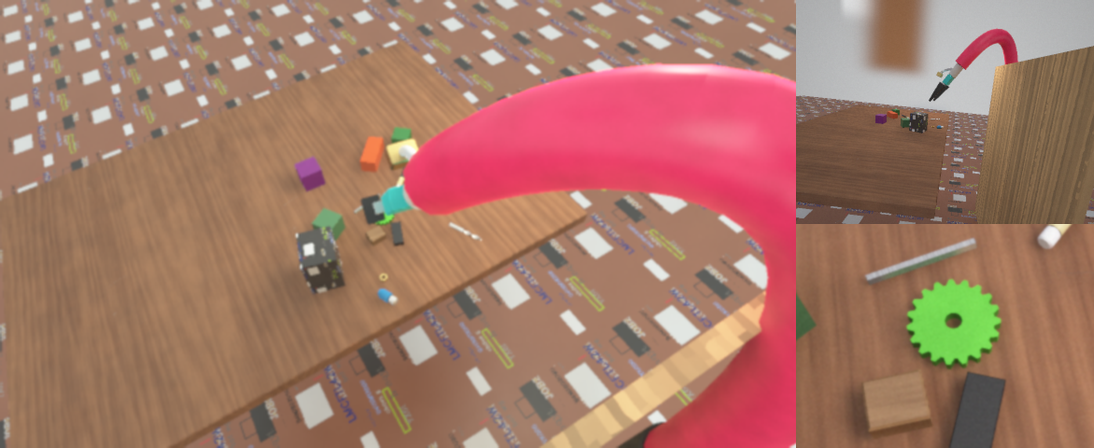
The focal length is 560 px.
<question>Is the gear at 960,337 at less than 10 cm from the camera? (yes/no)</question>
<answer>No.</answer>
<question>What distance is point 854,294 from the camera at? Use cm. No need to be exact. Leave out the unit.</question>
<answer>32</answer>
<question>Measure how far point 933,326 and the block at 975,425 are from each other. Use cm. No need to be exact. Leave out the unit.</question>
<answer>6</answer>
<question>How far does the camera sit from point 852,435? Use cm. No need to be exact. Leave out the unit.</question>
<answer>29</answer>
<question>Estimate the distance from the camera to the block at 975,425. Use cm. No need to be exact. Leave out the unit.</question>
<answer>27</answer>
